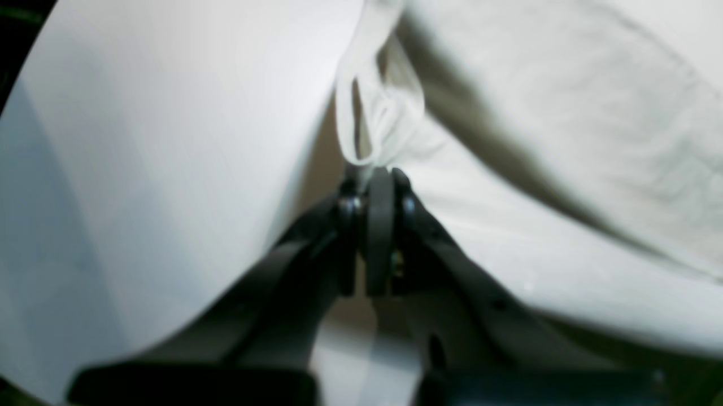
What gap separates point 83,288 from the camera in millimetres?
198

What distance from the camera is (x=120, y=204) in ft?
0.664

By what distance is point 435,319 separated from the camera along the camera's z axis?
0.080m

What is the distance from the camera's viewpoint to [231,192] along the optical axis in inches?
8.35

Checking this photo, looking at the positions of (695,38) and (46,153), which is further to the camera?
(695,38)

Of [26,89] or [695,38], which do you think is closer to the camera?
[26,89]

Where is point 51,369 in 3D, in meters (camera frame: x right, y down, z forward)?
(-0.206, 0.106, 0.195)

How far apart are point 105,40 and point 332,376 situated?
0.280 m

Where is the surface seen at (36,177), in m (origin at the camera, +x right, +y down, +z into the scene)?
(-0.216, -0.019, 0.196)

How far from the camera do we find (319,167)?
22.1 cm

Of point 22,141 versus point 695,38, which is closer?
point 22,141

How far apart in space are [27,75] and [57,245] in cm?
11.4

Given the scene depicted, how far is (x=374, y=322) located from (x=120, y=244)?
0.589 ft

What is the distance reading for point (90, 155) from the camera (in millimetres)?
201

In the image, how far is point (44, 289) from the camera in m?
0.195

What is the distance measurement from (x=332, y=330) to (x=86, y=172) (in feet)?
0.643

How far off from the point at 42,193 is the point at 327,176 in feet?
0.608

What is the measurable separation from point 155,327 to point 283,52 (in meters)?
0.211

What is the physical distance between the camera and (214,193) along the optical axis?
0.691 feet

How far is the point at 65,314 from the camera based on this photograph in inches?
7.75

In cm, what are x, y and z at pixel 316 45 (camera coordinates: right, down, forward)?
(-3.8, -12.1, 22.9)
